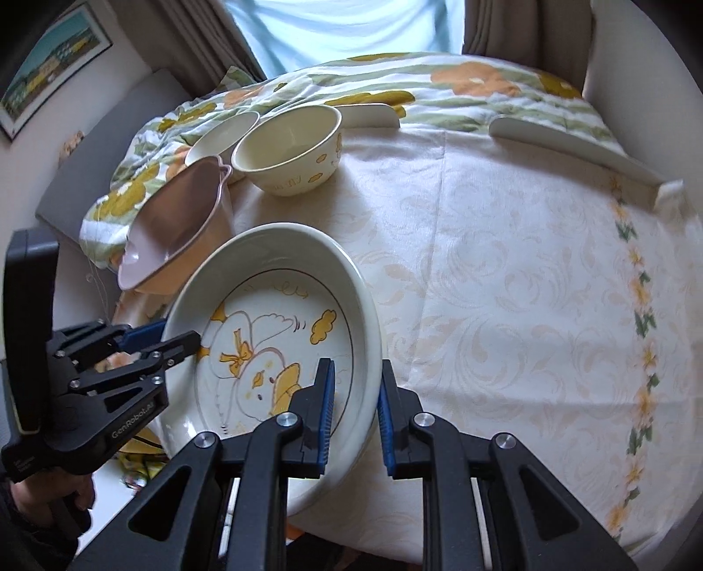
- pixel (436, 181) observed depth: 22 cm
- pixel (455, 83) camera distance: 58 cm
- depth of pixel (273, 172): 20 cm
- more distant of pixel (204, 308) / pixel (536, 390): pixel (204, 308)
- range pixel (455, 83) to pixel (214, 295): 89 cm
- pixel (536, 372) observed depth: 14 cm
